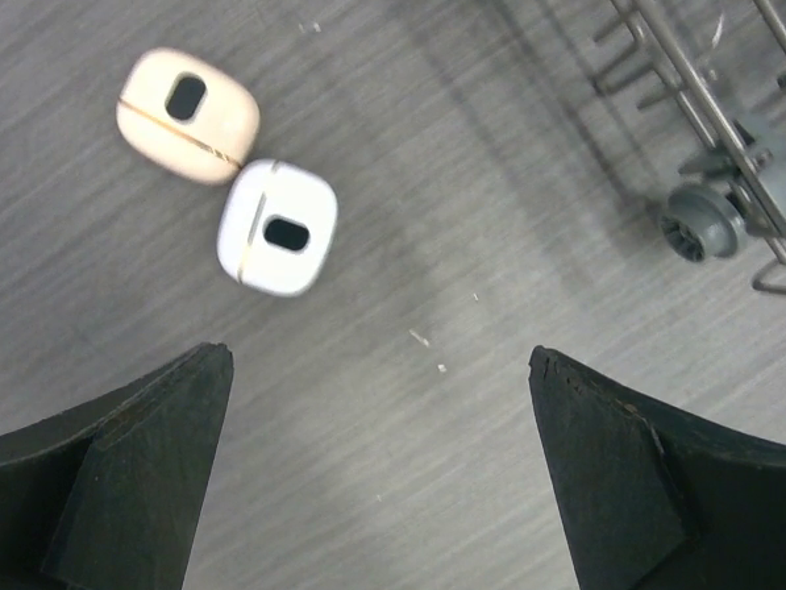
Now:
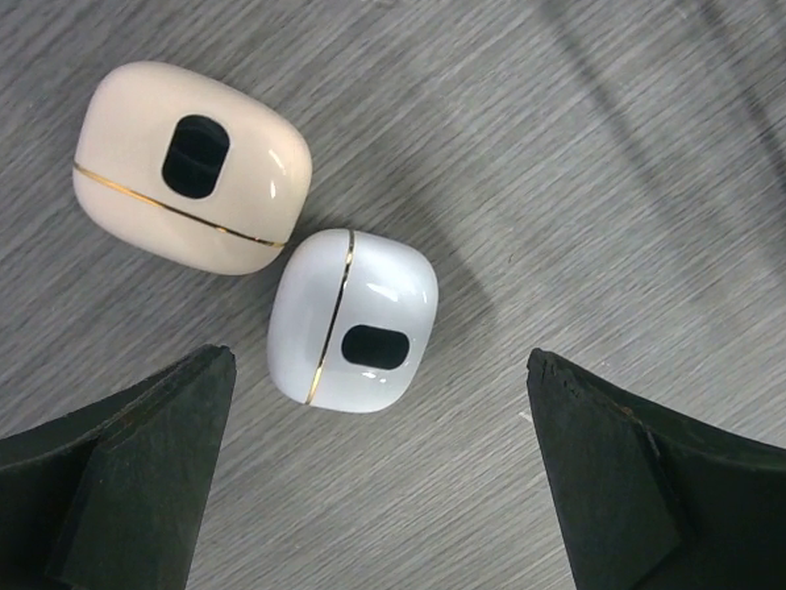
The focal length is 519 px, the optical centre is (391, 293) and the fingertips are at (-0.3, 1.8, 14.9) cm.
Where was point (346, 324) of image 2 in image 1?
[267, 214]
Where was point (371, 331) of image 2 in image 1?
[283, 220]
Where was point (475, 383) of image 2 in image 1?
[372, 300]
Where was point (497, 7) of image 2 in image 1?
[383, 36]
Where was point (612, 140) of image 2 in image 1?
[467, 123]
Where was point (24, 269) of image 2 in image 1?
[78, 177]
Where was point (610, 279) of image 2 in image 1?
[474, 225]
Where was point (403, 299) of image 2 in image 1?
[307, 202]
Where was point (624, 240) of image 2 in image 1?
[482, 196]
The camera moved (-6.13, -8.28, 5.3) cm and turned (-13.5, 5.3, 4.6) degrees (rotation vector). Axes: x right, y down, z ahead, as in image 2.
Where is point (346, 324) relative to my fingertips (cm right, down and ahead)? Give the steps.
Match in image 1: (267, 214)
Lens distortion: small
Without the rotation = (267, 214) rotated by (13.5, -5.3, -4.6) degrees = (193, 91)
Shift in y = 91 − 324 = -233 px
Pixels from centre = 91 − 293 = -202 px
Depth = (focal length × move down − pixels from centre × move ahead) ÷ shift = (519 × (-8.28) − (-202) × 5.3) ÷ (-233) = (-4297.32 − (-1070.6)) ÷ (-233) = -3226.72 ÷ (-233) = 13.8 cm
Right of the camera = (x − centre x) × depth ÷ focal length = (346 − 391) × 13.8 ÷ 519 = -1.2 cm
Down from the camera = (y − centre y) × depth ÷ focal length = (324 − 293) × 13.8 ÷ 519 = 0.8 cm
From the fingertips = (right, down, depth) − fingertips = (-1.2, 0.8, 13.8) − (-0.3, 1.8, 14.9) = (-0.9, -1.0, -1.1) cm
Would closing now pinch that exact spot? maybe
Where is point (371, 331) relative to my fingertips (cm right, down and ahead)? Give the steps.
Match in image 1: (283, 220)
Lens distortion: small
Without the rotation = (283, 220) rotated by (13.5, -5.3, -4.6) degrees = (212, 97)
Shift in y = 97 − 331 = -234 px
Pixels from centre = 97 − 293 = -196 px
Depth = (focal length × move down − pixels from centre × move ahead) ÷ shift = (519 × (-8.28) − (-196) × 5.3) ÷ (-234) = (-4297.32 − (-1038.8)) ÷ (-234) = -3258.52 ÷ (-234) = 13.9 cm
Right of the camera = (x − centre x) × depth ÷ focal length = (371 − 391) × 13.9 ÷ 519 = -0.5 cm
Down from the camera = (y − centre y) × depth ÷ focal length = (331 − 293) × 13.9 ÷ 519 = 1.0 cm
From the fingertips = (right, down, depth) − fingertips = (-0.5, 1.0, 13.9) − (-0.3, 1.8, 14.9) = (-0.2, -0.8, -1.0) cm
Would closing now pinch that exact spot? maybe
